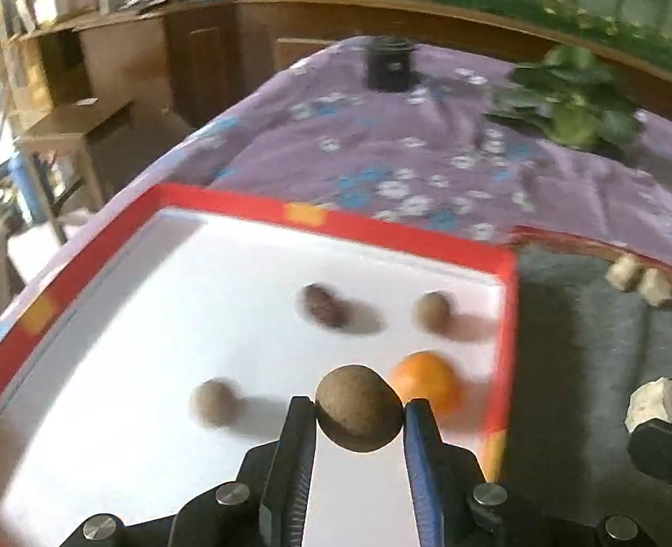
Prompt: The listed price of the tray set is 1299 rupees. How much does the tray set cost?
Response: The tray set costs 1299 rupees.

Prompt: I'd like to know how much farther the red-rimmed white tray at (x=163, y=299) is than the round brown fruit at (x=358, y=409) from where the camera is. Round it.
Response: 15 cm

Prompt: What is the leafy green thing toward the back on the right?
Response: It looks like a small plant with broad green leaves.

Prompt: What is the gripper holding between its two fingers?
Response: A round brown object

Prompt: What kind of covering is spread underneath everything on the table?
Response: A purple floral cloth

